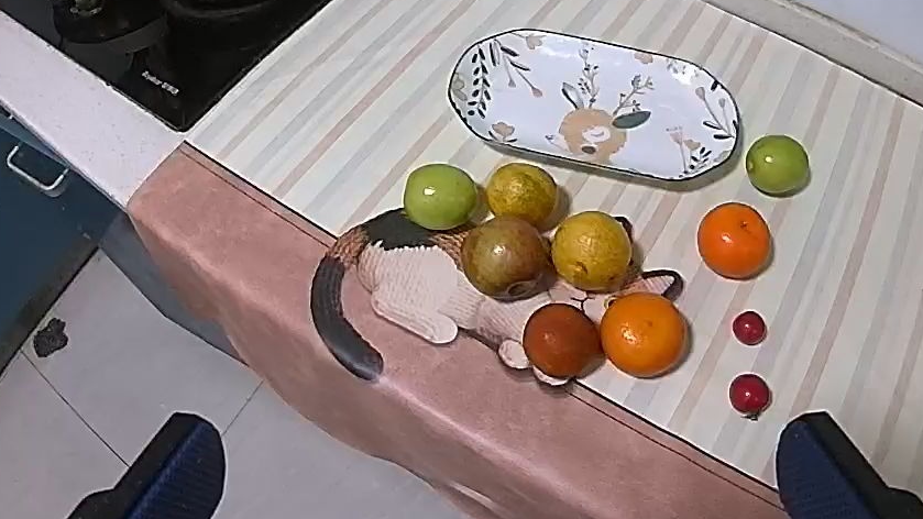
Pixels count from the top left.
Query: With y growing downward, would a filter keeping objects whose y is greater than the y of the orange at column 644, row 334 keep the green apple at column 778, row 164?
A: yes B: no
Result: B
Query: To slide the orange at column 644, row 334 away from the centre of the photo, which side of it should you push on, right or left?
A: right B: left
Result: B
